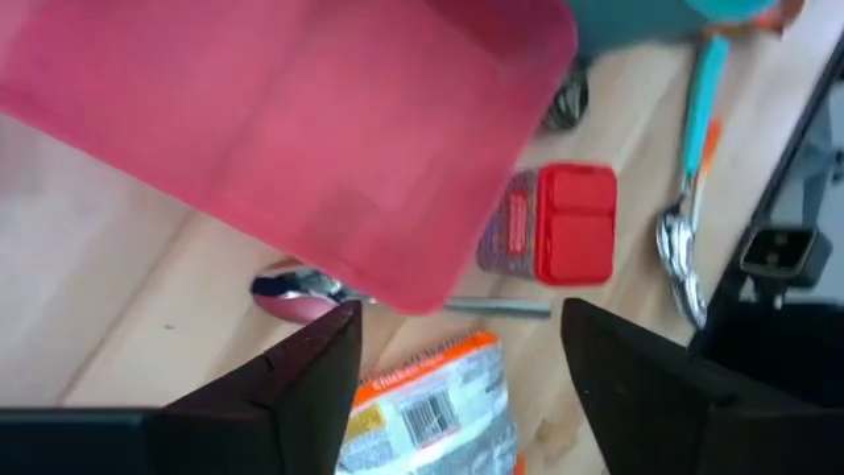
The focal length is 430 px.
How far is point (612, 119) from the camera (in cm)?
32.4
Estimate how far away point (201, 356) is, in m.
0.24
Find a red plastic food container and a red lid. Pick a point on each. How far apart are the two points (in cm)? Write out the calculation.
Red plastic food container: pixel (549, 235), depth ~ 21.9 cm
Red lid: pixel (578, 186), depth ~ 22.1 cm
Gap across the image ~ 3.0 cm
Depth gap = 22.1 - 21.9 = 0.2 cm
Distance = sqrt(gap across the image**2 + depth gap**2) = sqrt(3.0**2 + 0.2**2) = 3.0 cm
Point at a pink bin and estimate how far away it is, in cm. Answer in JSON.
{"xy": [330, 118], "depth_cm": 25.8}
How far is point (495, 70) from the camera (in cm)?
29.0
